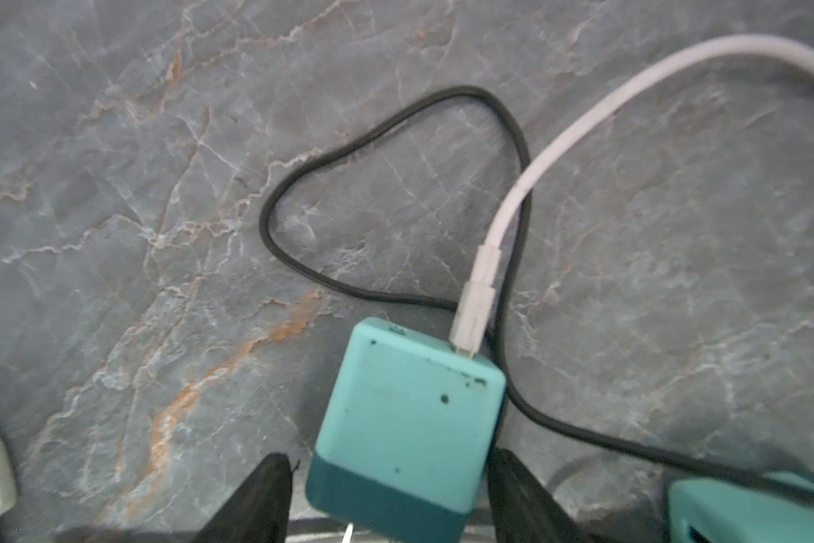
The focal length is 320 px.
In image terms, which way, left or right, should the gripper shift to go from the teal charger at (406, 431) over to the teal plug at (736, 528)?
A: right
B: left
A
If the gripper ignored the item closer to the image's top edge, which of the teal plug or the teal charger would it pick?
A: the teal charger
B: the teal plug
B
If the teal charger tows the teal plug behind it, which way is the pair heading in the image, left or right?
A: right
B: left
B
